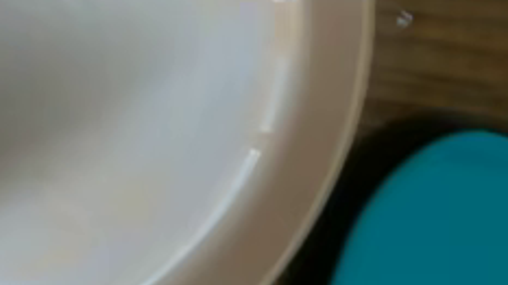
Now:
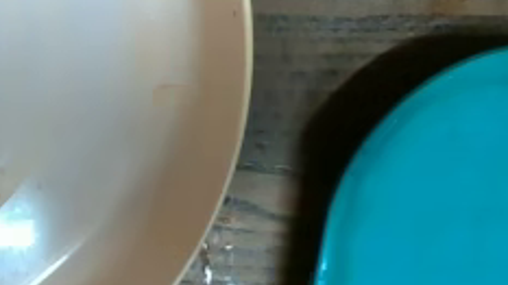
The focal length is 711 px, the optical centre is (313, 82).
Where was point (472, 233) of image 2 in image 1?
[405, 271]
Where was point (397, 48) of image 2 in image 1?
[386, 126]
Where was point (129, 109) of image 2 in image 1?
[221, 149]
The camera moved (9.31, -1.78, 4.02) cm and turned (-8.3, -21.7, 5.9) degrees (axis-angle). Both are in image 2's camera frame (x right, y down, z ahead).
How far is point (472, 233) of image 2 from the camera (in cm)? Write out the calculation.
In image 1: (405, 271)
Lens distortion: small
With the camera's turn undone = (405, 271) rotated by (8.3, 21.7, -5.9) degrees = (718, 155)
Shift in x = 718 - 472 = 246 px
Pixels from centre = 718 - 313 = 405 px
Depth = (focal length * move right - pixels from centre * move ahead) / shift = (711 * 9.31 - 405 * 4.02) / 246 = (6619.41 - 1628.1) / 246 = 4991.31 / 246 = 20.3 cm
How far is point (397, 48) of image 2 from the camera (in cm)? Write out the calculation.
In image 1: (386, 126)
Lens distortion: small
With the camera's turn undone = (386, 126) rotated by (8.3, 21.7, -5.9) degrees = (684, -3)
Shift in x = 684 - 397 = 287 px
Pixels from centre = 684 - 313 = 371 px
Depth = (focal length * move right - pixels from centre * move ahead) / shift = (711 * 9.31 - 371 * 4.02) / 287 = (6619.41 - 1491.42) / 287 = 5127.99 / 287 = 17.9 cm
